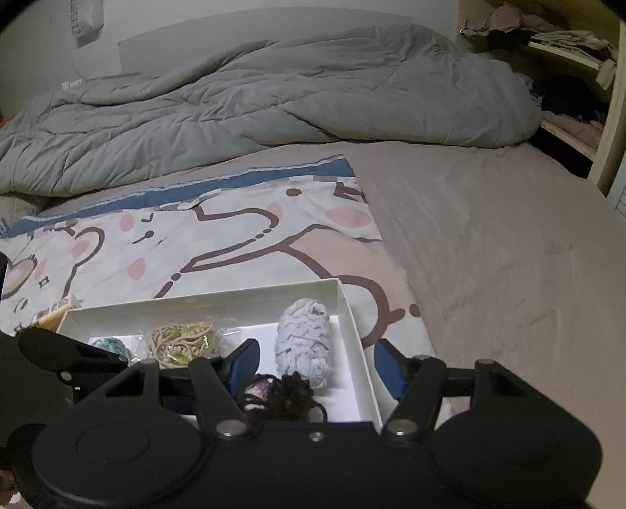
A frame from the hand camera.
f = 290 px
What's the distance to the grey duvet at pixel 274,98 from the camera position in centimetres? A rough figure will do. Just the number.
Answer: 59
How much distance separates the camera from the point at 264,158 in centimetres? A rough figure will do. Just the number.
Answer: 59
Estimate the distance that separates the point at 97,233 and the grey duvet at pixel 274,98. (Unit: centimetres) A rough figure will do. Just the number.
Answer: 48
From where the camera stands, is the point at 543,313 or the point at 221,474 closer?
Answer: point at 221,474
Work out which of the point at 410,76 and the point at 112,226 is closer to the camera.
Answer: point at 112,226
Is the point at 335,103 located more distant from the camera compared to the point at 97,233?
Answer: yes
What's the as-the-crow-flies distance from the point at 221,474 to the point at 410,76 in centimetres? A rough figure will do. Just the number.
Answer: 91
